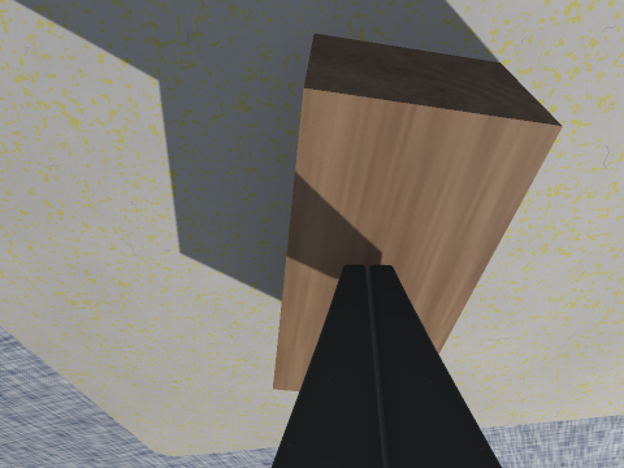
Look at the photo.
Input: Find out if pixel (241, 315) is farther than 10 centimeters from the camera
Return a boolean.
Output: True
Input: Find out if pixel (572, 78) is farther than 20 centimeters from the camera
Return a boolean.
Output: False
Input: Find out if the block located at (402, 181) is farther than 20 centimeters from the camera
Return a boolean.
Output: False
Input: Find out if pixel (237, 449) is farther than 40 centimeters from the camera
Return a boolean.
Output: False
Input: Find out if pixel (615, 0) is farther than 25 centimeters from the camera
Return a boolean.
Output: False
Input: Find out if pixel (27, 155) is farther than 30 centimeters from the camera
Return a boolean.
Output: False
